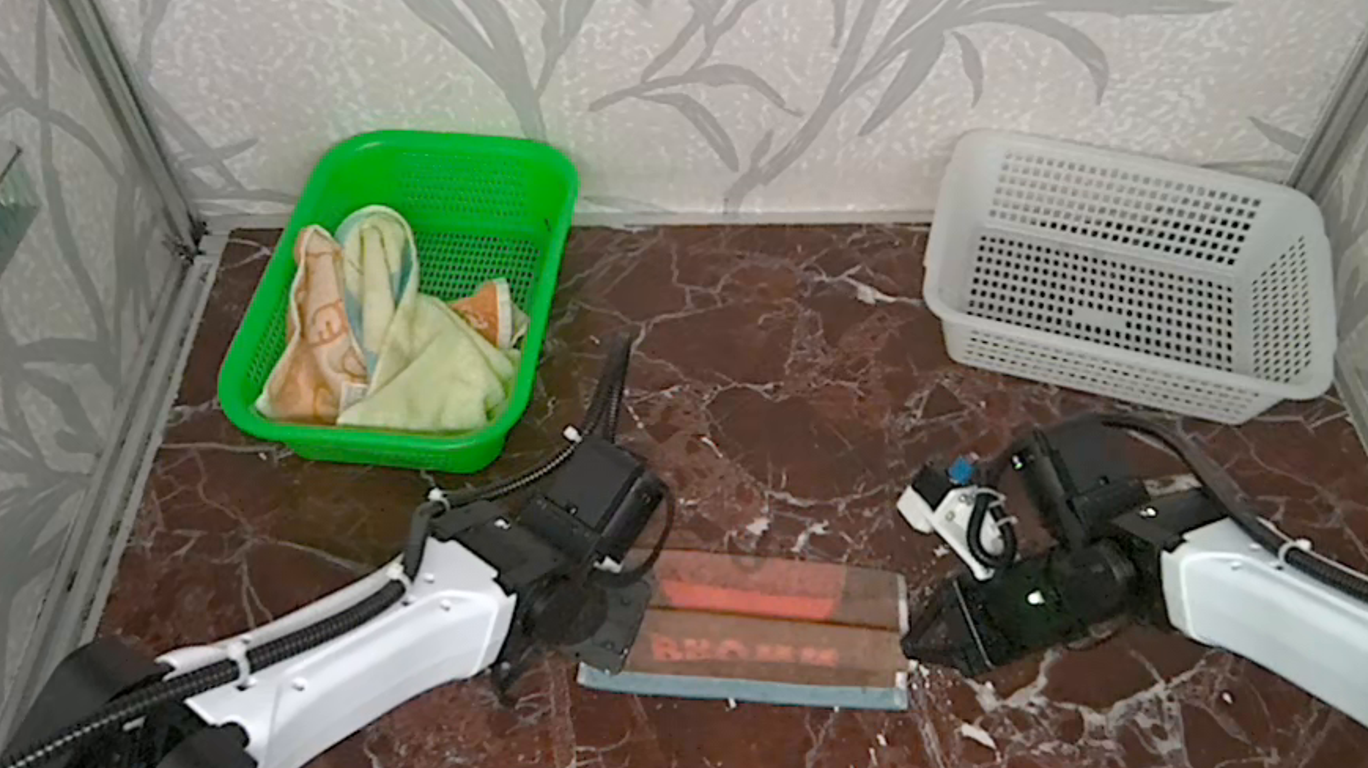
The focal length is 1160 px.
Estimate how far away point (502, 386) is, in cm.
102.8
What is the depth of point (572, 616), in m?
0.669
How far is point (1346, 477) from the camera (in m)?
1.050
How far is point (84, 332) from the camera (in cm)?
110.7
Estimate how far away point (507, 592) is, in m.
0.603
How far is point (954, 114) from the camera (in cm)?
119.0
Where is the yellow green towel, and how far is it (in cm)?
(428, 365), 103.8 cm
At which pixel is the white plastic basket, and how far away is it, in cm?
(1203, 291), 117.5 cm
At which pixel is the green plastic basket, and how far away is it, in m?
(399, 315), 1.066 m
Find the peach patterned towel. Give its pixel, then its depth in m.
(320, 367), 1.034 m
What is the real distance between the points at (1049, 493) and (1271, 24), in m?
0.622
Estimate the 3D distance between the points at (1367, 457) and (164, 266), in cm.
122.9
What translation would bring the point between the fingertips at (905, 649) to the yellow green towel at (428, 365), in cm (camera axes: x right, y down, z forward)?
-39.6, -20.7, 16.8
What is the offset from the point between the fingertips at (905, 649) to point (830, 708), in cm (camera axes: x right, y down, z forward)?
-5.2, 5.7, 3.5
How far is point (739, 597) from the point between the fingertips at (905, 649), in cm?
14.1
